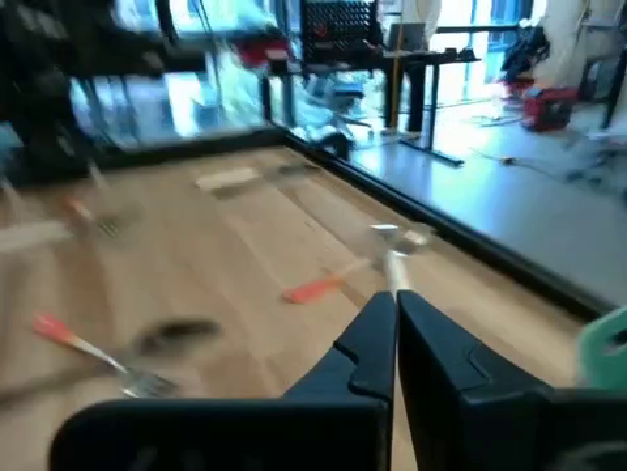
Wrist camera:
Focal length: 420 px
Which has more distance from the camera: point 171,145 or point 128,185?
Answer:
point 171,145
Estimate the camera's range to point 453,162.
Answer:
about 318.1 cm
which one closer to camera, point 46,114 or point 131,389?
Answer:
point 131,389
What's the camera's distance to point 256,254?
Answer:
about 44.2 cm
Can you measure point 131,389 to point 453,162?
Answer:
about 319.9 cm
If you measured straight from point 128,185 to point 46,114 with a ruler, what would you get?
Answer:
about 14.5 cm
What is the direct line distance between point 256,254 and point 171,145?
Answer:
about 37.5 cm
